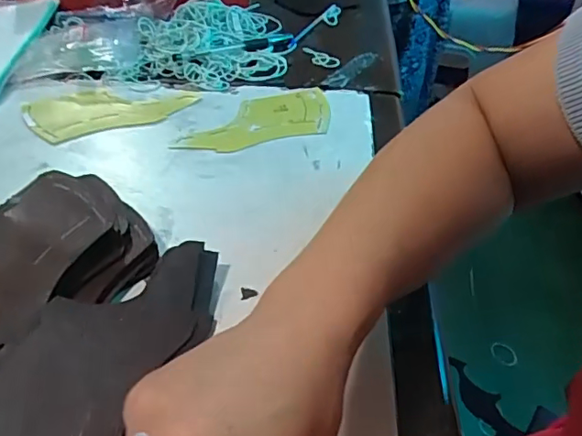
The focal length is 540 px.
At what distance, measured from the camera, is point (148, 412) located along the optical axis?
0.182m

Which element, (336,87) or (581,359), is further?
(581,359)

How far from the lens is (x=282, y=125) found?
18.65 inches

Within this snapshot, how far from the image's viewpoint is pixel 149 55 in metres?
0.556

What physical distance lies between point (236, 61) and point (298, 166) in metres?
0.180

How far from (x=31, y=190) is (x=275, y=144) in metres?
0.196

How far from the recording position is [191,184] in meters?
0.414

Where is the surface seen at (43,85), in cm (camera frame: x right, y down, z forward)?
(-24.7, -13.2, 52.3)

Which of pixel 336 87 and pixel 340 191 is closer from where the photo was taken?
pixel 340 191

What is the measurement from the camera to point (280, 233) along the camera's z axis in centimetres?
37.2

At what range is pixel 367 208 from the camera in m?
0.279

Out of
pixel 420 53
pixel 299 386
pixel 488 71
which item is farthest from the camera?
pixel 420 53

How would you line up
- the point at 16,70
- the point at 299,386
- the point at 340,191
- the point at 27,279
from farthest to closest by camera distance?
1. the point at 16,70
2. the point at 340,191
3. the point at 27,279
4. the point at 299,386

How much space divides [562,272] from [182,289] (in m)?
1.079

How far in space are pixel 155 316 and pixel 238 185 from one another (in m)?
0.140

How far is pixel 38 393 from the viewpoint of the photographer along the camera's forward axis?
26.4cm

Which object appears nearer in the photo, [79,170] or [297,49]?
[79,170]

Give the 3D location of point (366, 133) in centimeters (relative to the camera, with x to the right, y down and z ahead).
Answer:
(6.4, -7.3, 46.7)

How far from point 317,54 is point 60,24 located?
11.67 inches

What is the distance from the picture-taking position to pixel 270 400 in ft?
0.608

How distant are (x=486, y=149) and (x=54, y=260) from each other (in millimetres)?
261

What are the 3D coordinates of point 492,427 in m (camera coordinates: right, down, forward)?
(0.394, 0.410, 1.081)

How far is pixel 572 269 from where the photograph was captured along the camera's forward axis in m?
1.180
